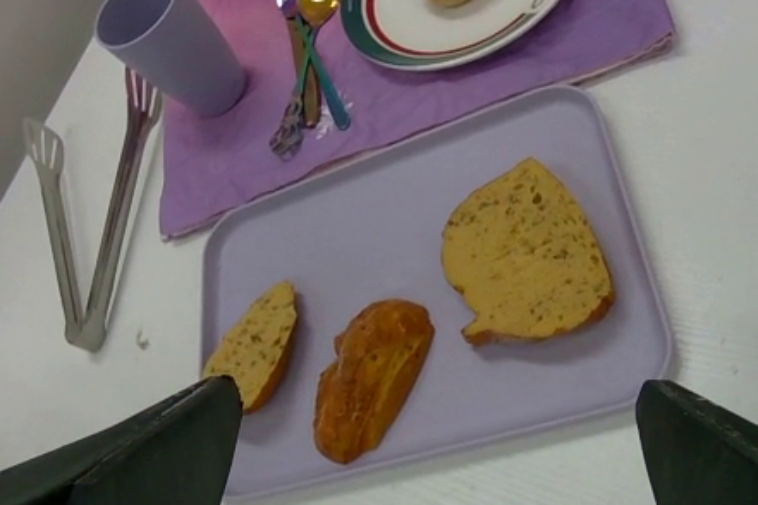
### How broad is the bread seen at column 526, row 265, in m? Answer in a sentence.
The bread seen at column 526, row 265 is roughly 0.086m across.

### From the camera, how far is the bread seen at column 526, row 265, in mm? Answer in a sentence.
Seen from the camera, the bread seen at column 526, row 265 lies at a depth of 384mm.

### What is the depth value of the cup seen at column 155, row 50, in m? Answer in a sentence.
From where the picture was taken, the cup seen at column 155, row 50 is about 0.500m away.

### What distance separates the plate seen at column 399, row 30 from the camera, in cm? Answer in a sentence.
The distance between the lens and the plate seen at column 399, row 30 is 51.8cm.

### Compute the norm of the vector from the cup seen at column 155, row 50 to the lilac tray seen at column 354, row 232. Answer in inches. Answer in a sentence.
A string stretched from the cup seen at column 155, row 50 to the lilac tray seen at column 354, row 232 would measure 8.2in.

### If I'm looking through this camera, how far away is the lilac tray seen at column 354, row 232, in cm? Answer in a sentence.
The lilac tray seen at column 354, row 232 lies at roughly 47.2cm from the camera.

